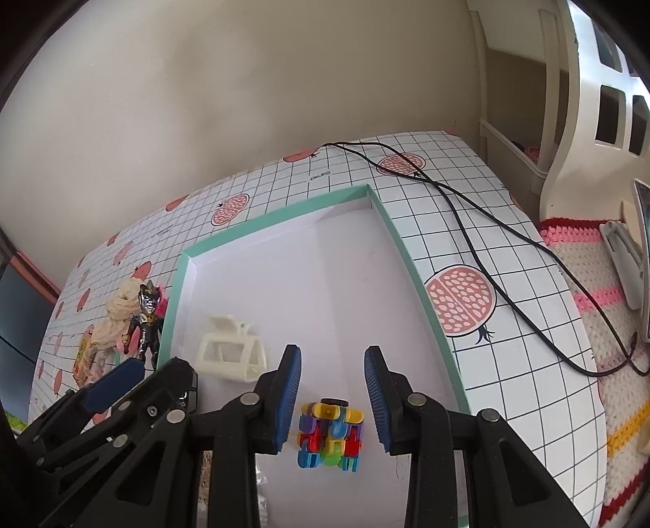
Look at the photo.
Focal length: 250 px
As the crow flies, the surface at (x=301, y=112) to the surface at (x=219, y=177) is twenty-four centimetres.
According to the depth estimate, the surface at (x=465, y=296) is eighteen centimetres from the camera.
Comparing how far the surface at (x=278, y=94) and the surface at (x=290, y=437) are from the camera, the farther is the surface at (x=278, y=94).
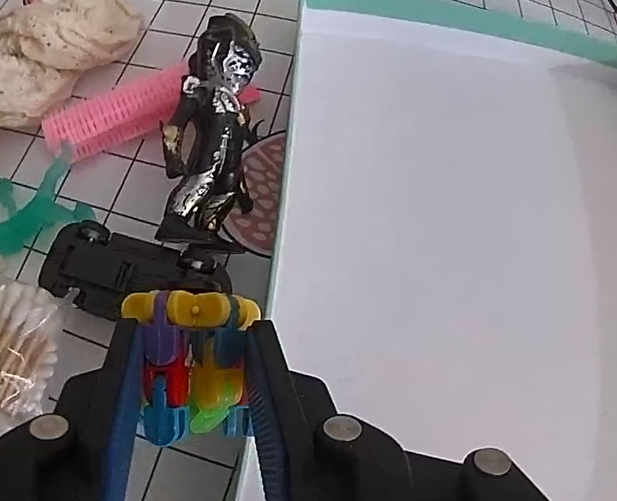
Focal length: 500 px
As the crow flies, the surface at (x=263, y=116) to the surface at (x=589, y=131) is twenty centimetres.
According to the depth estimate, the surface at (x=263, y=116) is twenty-four centimetres from the camera.
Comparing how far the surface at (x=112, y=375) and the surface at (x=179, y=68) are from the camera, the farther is the surface at (x=179, y=68).
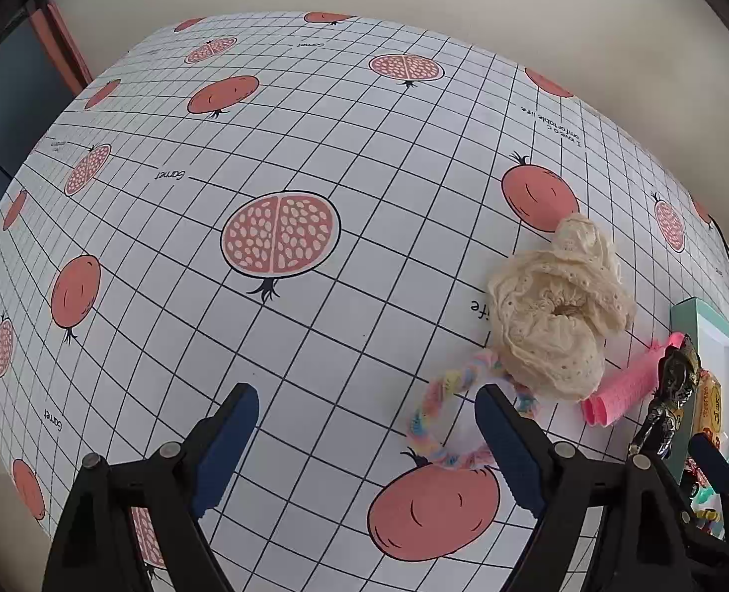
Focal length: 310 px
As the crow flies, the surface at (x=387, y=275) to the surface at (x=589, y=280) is eleven centimetres.
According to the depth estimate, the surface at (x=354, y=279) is seventeen centimetres from the camera.
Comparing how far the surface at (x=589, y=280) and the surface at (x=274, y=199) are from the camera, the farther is the surface at (x=274, y=199).
